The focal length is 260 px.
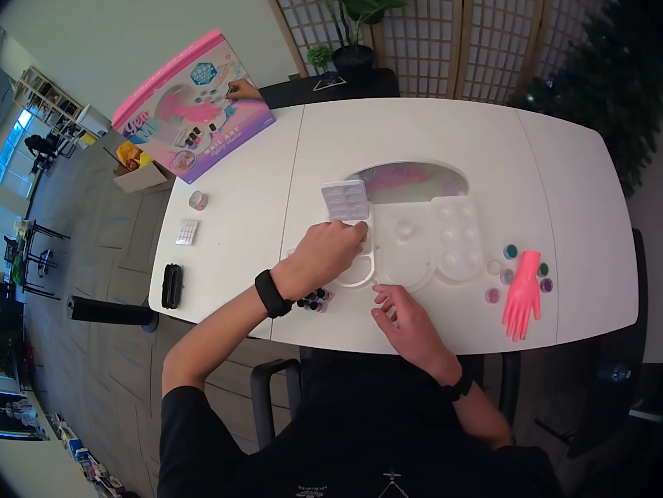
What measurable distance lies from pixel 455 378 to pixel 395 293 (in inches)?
6.78

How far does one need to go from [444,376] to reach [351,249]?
0.802 feet

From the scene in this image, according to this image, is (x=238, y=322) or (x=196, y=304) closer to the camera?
(x=238, y=322)

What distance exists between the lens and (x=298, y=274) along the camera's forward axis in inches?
12.88

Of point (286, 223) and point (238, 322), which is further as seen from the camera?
point (286, 223)

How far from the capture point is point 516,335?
0.374 m

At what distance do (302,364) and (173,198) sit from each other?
622 millimetres

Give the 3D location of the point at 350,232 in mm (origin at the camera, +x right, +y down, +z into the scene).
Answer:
(28, -23, 365)

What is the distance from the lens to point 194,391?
25.9 centimetres

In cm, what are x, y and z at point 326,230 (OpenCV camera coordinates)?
(-0.7, -2.7, 36.5)

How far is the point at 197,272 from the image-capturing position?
558mm

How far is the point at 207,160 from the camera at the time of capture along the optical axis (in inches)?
24.18

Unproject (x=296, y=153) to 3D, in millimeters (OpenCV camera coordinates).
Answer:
(-84, -231, 586)

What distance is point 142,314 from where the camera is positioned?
4.726 feet

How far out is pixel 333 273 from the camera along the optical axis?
13.80 inches

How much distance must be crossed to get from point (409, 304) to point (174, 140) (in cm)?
62.0

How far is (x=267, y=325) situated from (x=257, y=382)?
5.40 inches

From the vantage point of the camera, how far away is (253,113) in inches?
22.44

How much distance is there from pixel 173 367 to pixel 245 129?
585 millimetres

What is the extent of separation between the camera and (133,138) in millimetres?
416
